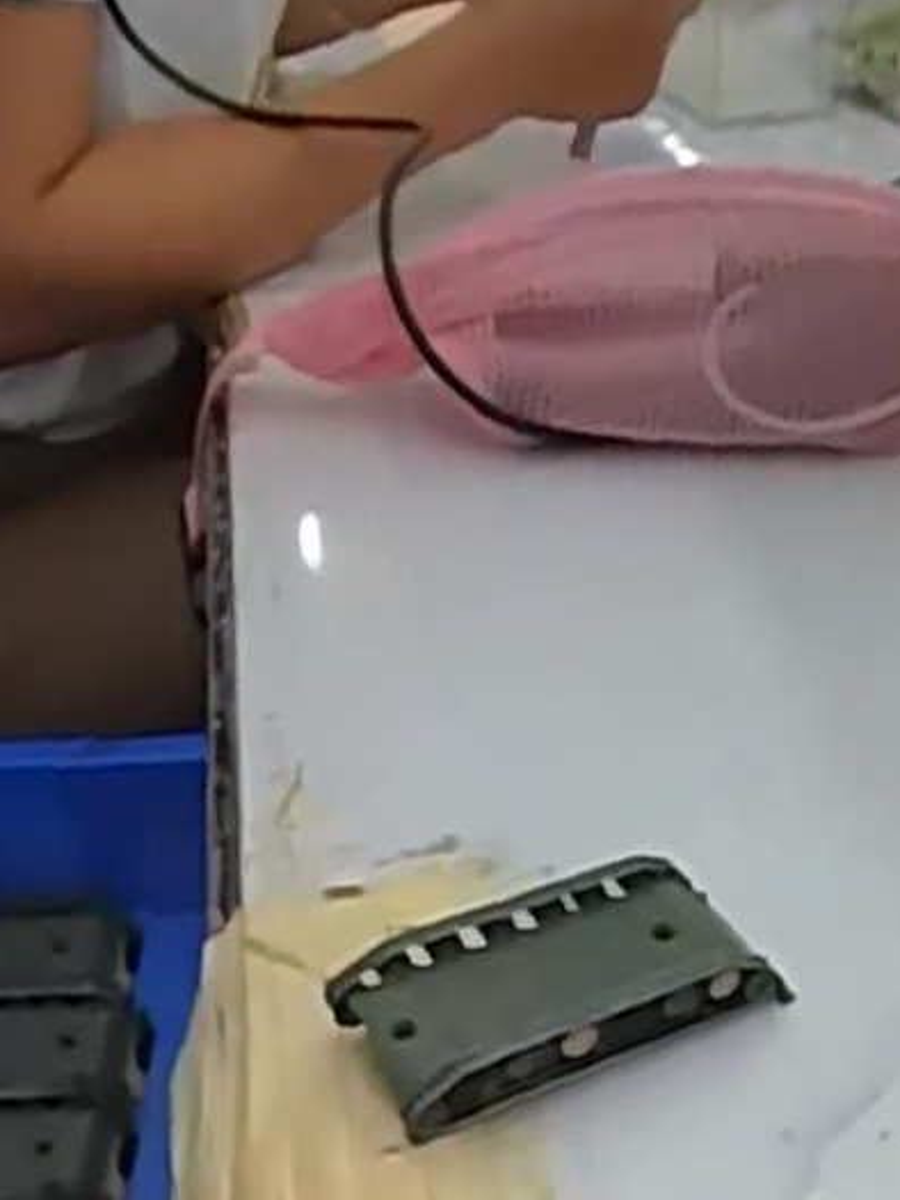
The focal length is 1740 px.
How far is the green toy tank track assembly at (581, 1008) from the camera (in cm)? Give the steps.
Edge pixels: (371, 1059), (728, 922)
Physical size: about 8.5 cm
Size in pixels = sqrt((728 - 371)^2 + (1059 - 922)^2) = 382 px
Distance from the camera = focal length * physical size / size in pixels = 1740 * 8.5 / 382 = 38.7 cm
